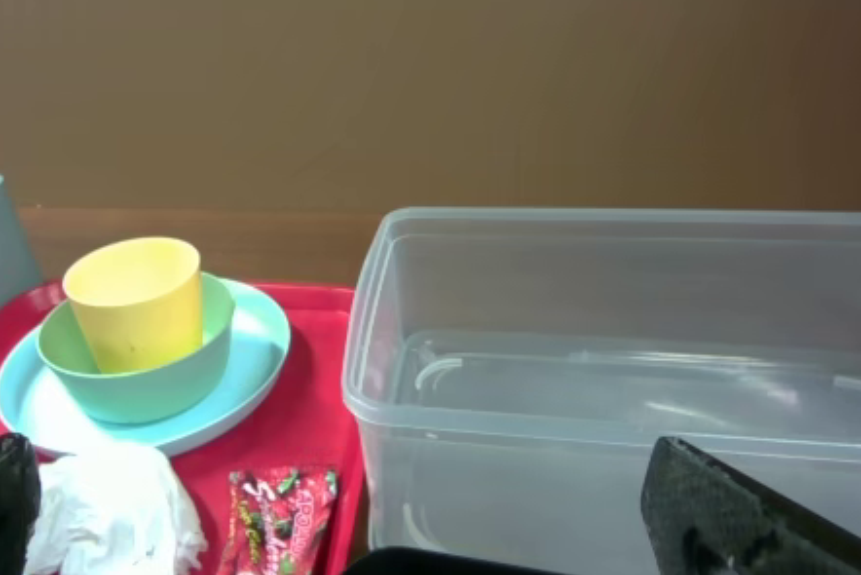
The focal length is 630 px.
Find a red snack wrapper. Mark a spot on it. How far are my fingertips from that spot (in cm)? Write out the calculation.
Where the fingertips would meet: at (339, 465), depth ≈ 9.5 cm
Red snack wrapper: at (283, 498), depth ≈ 30.7 cm
Ahead = object depth − fingertip depth = 30.7 − 9.5 = 21.2 cm
Right of the fingertips ≈ -2.8 cm
Down from the fingertips ≈ 9.4 cm
Straight-line distance = √(ahead² + right² + down²) = √(21.2² + (-2.8)² + 9.4²) = 23.4 cm
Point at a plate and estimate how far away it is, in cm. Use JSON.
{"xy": [41, 414], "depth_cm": 37.8}
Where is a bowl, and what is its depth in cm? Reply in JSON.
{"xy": [145, 394], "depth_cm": 34.1}
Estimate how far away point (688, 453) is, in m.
0.085
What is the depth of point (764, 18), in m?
0.501
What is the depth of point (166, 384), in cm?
34.2
